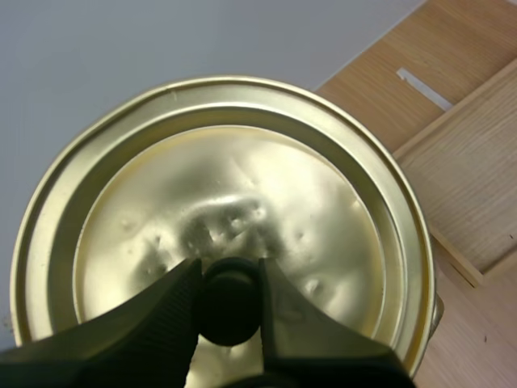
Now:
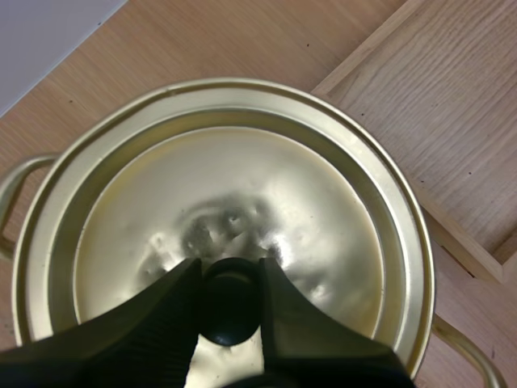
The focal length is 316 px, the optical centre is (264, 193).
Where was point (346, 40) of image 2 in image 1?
[398, 141]
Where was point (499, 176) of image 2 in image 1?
[491, 224]
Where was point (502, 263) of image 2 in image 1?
[483, 274]
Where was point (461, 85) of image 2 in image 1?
[467, 169]
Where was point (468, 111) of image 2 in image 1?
[471, 184]
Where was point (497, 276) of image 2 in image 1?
[479, 280]
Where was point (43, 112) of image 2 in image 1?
hidden
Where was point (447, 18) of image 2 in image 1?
[460, 131]
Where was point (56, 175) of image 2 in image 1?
moved
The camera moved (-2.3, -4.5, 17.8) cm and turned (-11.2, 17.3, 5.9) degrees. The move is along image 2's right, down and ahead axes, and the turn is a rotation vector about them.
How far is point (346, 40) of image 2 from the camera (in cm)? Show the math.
Match in image 1: (398, 141)
Lens distortion: small
Corrected for the turn = (398, 141) rotated by (11.2, -17.3, -5.9) degrees = (291, 72)
Parallax in x = 291 − 346 = -55 px
Pixels from centre = 291 − 264 = 27 px
Depth = (focal length × move right − pixels from centre × move ahead) / parallax = (316 × (-2.3) − 27 × 17.8) / (-55) = (-726.8 − 480.6) / (-55) = -1207.4 / (-55) = 22.0 cm
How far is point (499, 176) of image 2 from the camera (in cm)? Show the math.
Match in image 1: (491, 224)
Lens distortion: small
Corrected for the turn = (491, 224) rotated by (11.2, -17.3, -5.9) degrees = (369, 146)
Parallax in x = 369 − 499 = -130 px
Pixels from centre = 369 − 264 = 105 px
Depth = (focal length × move right − pixels from centre × move ahead) / parallax = (316 × (-2.3) − 105 × 17.8) / (-130) = (-726.8 − 1869) / (-130) = -2595.8 / (-130) = 20.0 cm
